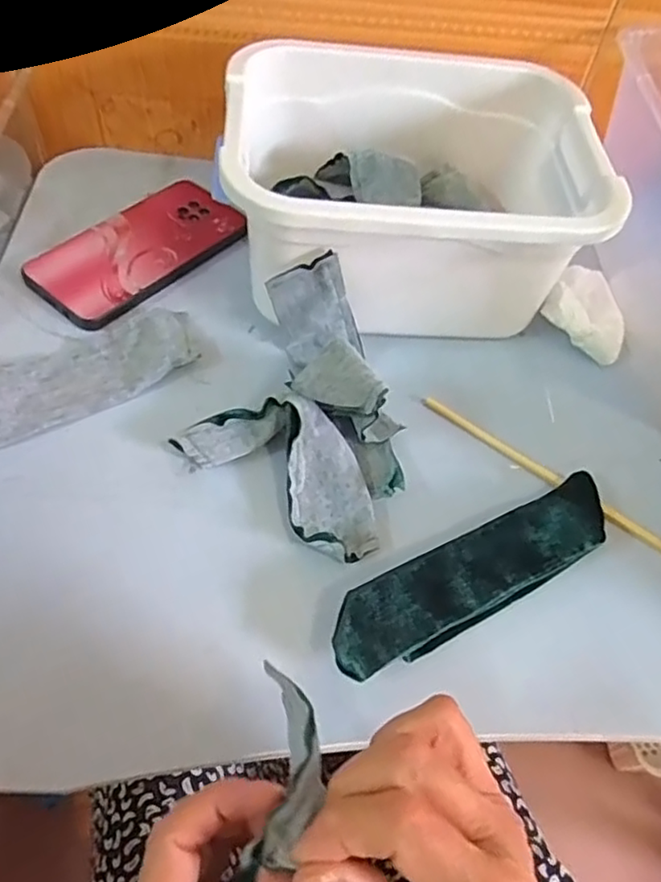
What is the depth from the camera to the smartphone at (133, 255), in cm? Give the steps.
Edge pixels: (48, 303), (228, 205)
Physical size across the view ≈ 15.7 cm
Size in pixels = √((228 − 48)² + (303 − 205)²) = 205 px
Focal length ≈ 650 px
Depth = focal length × physical size / size in pixels = 650 × 15.7 / 205 = 49.8 cm
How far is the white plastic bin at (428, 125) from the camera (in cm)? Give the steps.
Edge pixels: (223, 189), (631, 189)
Physical size across the view ≈ 29.8 cm
Size in pixels = 631 − 223 = 408 px
Depth = focal length × physical size / size in pixels = 650 × 29.8 / 408 = 47.5 cm
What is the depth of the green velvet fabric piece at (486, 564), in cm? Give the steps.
Edge pixels: (333, 651), (603, 510)
Physical size across the view ≈ 17.3 cm
Size in pixels = √((603 − 333)² + (651 − 510)²) = 305 px
Depth = focal length × physical size / size in pixels = 650 × 17.3 / 305 = 36.9 cm
